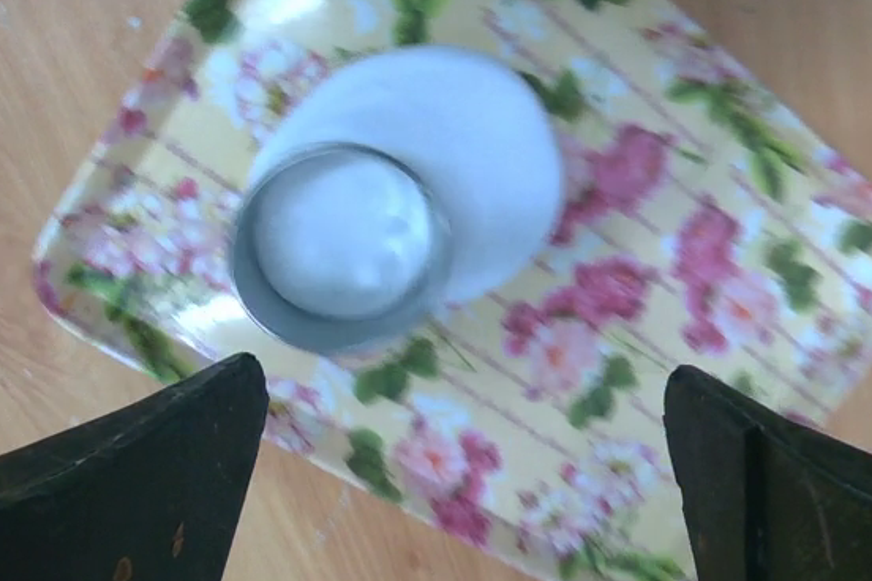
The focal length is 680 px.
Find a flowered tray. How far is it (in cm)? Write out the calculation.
Pixel: (735, 262)
Edges: (168, 30), (809, 422)
Size in the image = sqrt((809 - 168)^2 + (422 - 30)^2) = 751 px
Physical size: about 29.8 cm
Distance from the camera = focal length * physical size / size in the image = 680 * 29.8 / 751 = 27.0 cm
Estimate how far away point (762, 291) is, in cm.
28.9
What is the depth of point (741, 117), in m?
0.267
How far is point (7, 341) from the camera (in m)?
0.243
